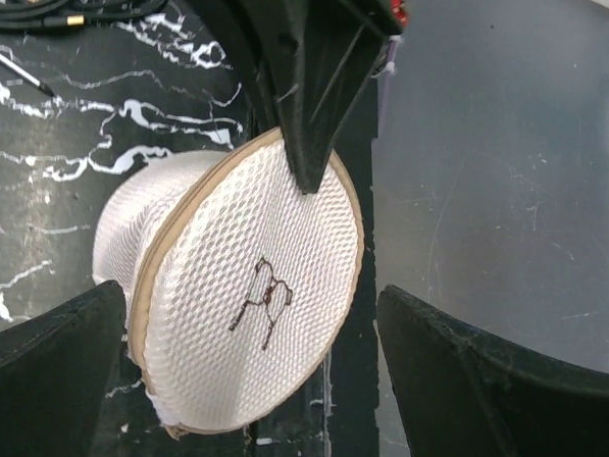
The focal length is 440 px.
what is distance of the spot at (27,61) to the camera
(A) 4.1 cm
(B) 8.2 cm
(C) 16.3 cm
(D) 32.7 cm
(D)
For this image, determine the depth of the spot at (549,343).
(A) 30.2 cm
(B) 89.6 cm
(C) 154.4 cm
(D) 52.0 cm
(D)
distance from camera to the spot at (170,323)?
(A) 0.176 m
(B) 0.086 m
(A)
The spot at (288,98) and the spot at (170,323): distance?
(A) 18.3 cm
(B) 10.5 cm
(B)
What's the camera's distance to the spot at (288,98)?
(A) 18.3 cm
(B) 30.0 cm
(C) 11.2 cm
(A)
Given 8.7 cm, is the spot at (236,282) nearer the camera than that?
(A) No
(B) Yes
(A)
